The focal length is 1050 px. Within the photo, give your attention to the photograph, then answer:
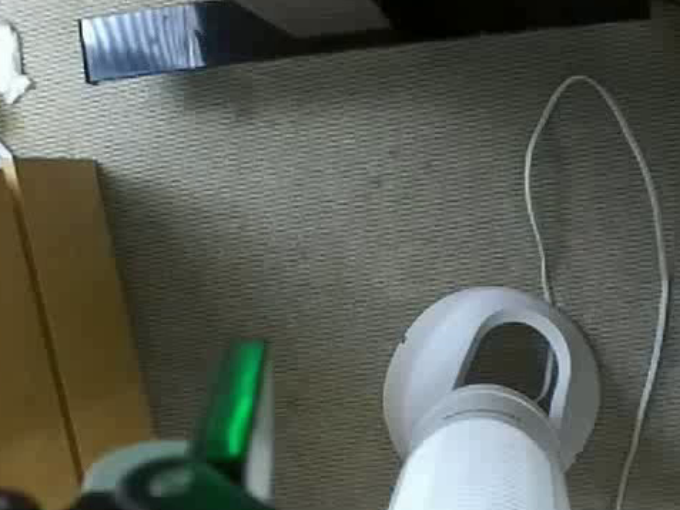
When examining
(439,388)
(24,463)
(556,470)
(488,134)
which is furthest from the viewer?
(488,134)

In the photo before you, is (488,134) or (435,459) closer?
(435,459)

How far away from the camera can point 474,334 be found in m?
1.145

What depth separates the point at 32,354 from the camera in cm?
100.7

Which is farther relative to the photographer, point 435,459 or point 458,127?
point 458,127

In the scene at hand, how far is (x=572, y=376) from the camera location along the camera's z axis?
1.179 meters

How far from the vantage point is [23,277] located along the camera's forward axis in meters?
1.022

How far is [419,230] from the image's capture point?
49.21 inches

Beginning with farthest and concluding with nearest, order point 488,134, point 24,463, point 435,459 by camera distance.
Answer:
point 488,134, point 24,463, point 435,459

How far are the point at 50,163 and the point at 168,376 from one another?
319mm

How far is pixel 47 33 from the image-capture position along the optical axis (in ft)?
4.302

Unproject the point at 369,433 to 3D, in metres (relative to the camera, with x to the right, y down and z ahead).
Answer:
(0.037, 0.222, 1.292)

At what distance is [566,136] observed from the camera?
1203 millimetres

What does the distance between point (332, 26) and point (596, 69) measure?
34.3 cm

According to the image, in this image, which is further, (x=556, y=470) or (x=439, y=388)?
(x=439, y=388)

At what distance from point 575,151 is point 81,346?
0.595 m

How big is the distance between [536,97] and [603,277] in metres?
0.225

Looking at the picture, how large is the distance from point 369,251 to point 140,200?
29.4 cm

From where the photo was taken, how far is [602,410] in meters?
1.256

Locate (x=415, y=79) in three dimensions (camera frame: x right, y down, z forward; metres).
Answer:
(0.089, -0.207, 1.230)

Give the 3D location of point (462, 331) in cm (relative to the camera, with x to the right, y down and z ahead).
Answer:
(13.7, 8.5, 116.5)

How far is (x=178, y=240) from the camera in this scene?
129.9cm

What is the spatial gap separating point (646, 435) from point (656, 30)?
0.475 meters
